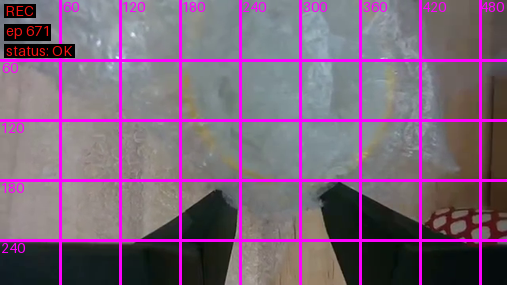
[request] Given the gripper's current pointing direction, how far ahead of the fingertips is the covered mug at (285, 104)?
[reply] 0.026 metres
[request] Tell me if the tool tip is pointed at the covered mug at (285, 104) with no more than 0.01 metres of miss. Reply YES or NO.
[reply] NO
